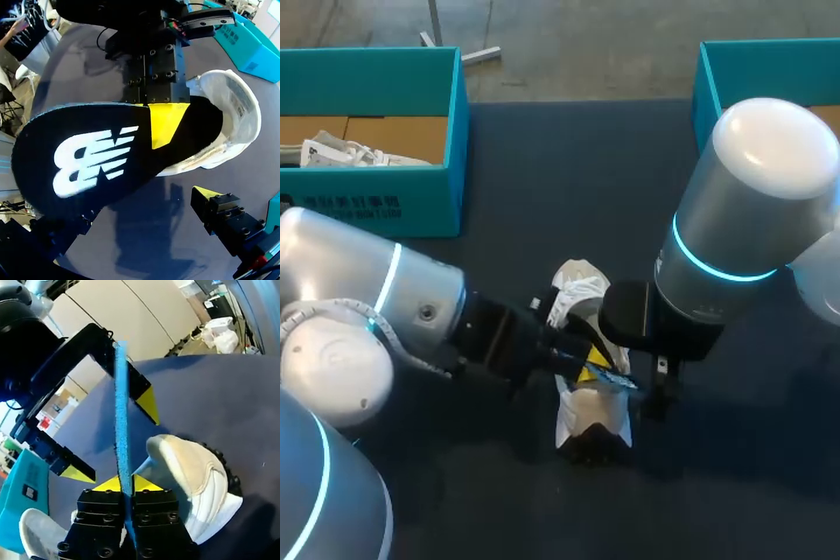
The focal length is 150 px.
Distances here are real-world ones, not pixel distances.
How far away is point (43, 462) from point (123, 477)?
2.150 ft

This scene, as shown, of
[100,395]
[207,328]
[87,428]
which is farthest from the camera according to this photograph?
[207,328]

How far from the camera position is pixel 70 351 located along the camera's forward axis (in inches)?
3.86

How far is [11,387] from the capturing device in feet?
0.264

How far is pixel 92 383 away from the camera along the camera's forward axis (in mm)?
2057

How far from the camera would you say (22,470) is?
0.383 metres

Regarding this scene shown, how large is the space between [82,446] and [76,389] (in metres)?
1.785

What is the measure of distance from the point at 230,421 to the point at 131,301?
234.7 cm

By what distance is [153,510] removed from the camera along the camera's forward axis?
65 millimetres

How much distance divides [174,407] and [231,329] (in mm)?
2079

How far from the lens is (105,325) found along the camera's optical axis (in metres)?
1.740

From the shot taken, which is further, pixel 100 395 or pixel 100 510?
pixel 100 395

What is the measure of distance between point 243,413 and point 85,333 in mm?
227

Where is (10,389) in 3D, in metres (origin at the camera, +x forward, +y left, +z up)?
(0.080, 0.097, 0.023)

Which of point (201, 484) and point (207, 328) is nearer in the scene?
point (201, 484)

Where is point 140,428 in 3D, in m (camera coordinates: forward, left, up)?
(0.332, -0.001, -0.018)

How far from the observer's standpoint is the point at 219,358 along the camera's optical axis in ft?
0.983

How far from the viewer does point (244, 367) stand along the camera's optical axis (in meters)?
0.234

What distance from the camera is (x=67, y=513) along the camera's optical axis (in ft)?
0.930

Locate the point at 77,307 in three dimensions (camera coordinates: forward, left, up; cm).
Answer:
(146.0, 80.7, 151.4)

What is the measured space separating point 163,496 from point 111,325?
7.283 feet

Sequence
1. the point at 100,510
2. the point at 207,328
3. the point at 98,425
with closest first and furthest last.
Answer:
the point at 100,510 < the point at 98,425 < the point at 207,328

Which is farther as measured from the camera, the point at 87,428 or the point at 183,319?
the point at 183,319
